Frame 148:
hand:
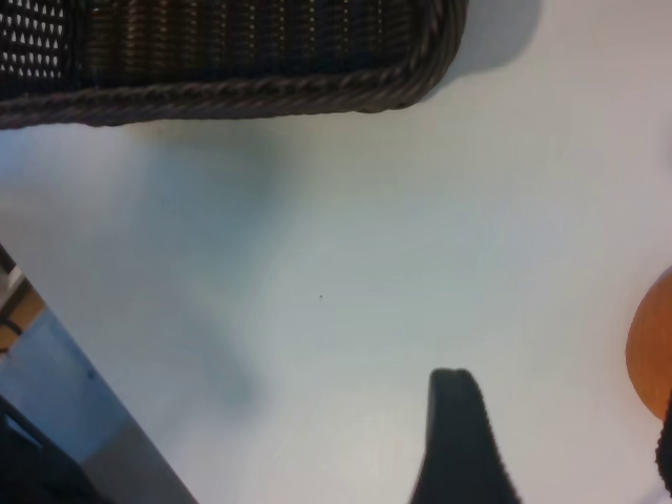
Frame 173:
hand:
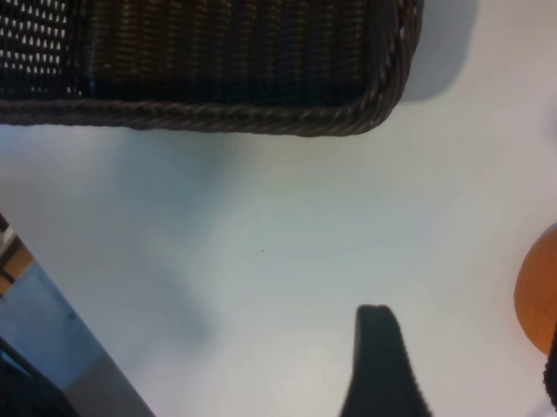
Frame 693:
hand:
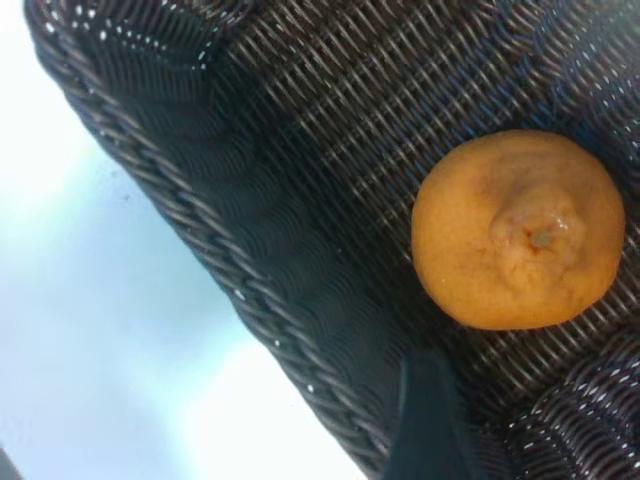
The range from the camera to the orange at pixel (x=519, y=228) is 17.6 cm.
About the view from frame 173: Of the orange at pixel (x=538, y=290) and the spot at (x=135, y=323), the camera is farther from the spot at (x=135, y=323).
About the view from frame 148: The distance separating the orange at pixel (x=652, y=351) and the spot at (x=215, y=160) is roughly 23.9 cm.
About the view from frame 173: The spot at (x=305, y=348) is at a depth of 28.6 cm.
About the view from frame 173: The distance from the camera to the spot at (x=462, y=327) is 27.0 cm.
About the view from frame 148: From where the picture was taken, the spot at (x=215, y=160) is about 30.6 cm away.
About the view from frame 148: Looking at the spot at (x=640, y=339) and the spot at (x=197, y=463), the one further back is the spot at (x=197, y=463).
